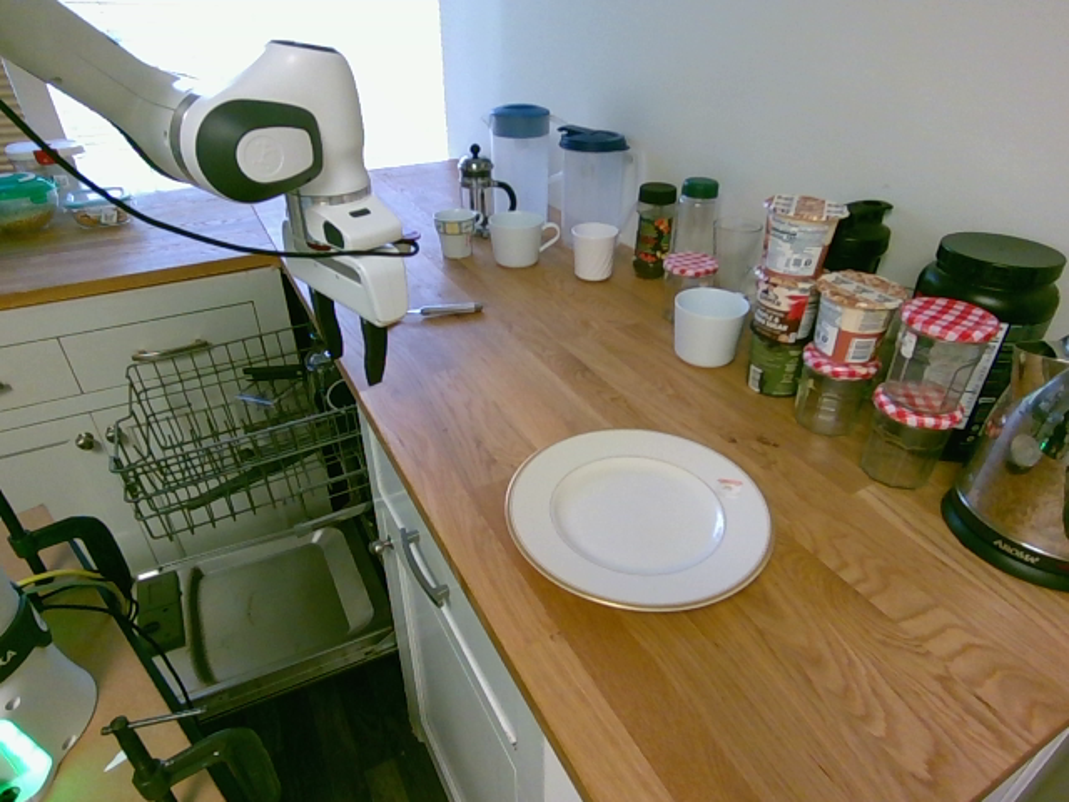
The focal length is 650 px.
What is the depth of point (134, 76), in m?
0.568
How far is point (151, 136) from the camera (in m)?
0.583
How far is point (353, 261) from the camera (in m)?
0.640
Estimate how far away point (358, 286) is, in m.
0.670
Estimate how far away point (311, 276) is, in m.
0.740
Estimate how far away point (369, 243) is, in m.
0.632
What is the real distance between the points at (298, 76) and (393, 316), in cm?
23.2
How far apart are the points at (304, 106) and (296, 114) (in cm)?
1.9
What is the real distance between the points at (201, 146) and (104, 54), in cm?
11.8
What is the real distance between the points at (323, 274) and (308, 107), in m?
0.187
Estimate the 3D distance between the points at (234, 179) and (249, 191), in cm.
1.5
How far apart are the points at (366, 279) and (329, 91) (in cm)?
17.2
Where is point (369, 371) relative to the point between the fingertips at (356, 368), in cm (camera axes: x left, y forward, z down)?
-2.8, -4.7, 0.6
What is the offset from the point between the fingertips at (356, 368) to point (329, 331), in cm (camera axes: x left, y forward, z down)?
3.2, -0.1, -4.5
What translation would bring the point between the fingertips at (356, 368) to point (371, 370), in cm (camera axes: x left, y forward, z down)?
-3.0, -4.8, 0.4
